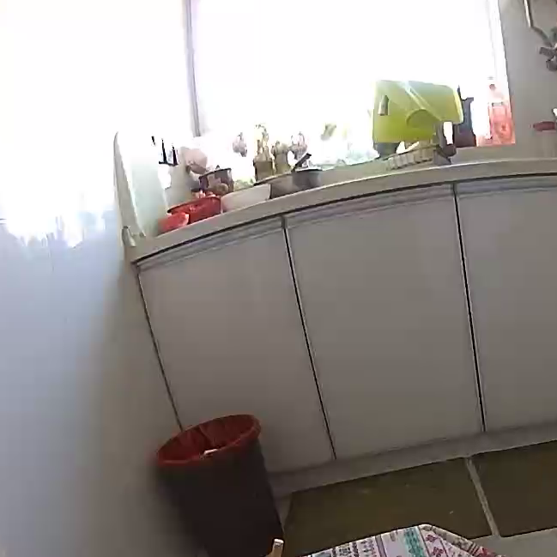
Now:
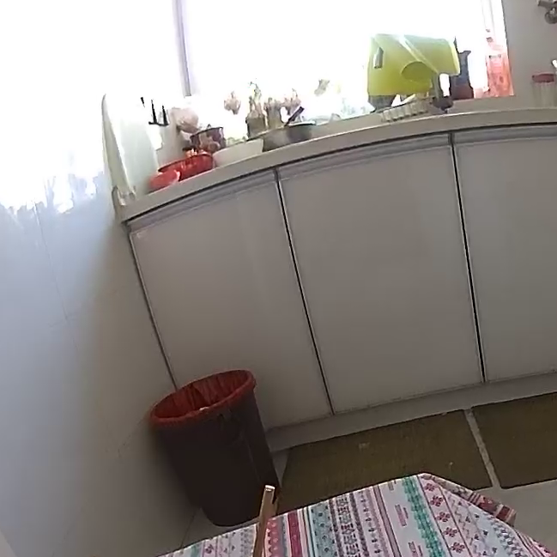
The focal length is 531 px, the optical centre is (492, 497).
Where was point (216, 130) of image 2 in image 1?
[225, 172]
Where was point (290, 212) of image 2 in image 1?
[296, 258]
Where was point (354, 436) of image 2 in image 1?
[356, 482]
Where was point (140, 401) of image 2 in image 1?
[146, 441]
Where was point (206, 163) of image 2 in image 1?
[215, 207]
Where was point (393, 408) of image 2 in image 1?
[395, 455]
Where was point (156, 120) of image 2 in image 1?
[166, 160]
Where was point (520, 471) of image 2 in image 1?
[519, 520]
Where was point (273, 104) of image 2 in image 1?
[280, 148]
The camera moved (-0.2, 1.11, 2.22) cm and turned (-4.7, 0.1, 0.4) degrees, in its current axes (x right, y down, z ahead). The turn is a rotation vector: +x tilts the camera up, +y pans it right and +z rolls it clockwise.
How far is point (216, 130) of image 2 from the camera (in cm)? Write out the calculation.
Same point in image 1: (225, 172)
Lens distortion: too large to triangulate
Estimated depth ≈ 124.2 cm
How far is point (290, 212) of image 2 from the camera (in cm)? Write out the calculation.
Same point in image 1: (296, 258)
Lens distortion: too large to triangulate
Estimated depth ≈ 102.0 cm
